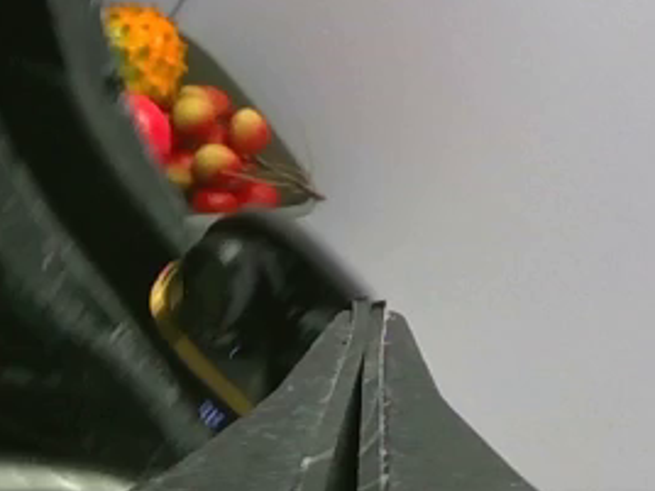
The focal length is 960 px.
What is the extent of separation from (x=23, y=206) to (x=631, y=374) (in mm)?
684

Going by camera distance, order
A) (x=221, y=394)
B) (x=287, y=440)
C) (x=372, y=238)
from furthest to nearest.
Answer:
(x=372, y=238)
(x=221, y=394)
(x=287, y=440)

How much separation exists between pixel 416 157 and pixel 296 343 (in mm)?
692

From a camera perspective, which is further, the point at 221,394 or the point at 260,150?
the point at 260,150

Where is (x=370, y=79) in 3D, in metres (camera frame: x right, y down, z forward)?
(0.042, -0.159, 0.915)

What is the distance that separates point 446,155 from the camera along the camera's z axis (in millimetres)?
871

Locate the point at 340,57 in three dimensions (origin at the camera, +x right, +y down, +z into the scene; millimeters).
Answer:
(14, -184, 935)

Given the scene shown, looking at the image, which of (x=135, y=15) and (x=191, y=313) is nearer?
(x=191, y=313)

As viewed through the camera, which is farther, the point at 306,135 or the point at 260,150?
the point at 306,135

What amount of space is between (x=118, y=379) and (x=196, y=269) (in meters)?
0.029

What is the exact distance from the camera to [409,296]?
2.968ft

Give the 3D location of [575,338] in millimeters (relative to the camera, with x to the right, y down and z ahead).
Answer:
(211, 79, 807)

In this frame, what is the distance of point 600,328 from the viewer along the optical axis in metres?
0.793

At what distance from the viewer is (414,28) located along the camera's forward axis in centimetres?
88.3

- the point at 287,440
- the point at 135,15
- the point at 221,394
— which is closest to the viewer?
the point at 287,440

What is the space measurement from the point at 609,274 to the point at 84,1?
2.150 feet

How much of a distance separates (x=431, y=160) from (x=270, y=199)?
0.506ft

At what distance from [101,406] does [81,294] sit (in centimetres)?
2.5

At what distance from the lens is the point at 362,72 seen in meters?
0.920

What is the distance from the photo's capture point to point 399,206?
904mm

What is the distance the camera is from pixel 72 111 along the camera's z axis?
7.85 inches

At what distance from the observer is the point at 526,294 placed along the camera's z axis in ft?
2.726

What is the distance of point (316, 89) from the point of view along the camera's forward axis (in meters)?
0.954
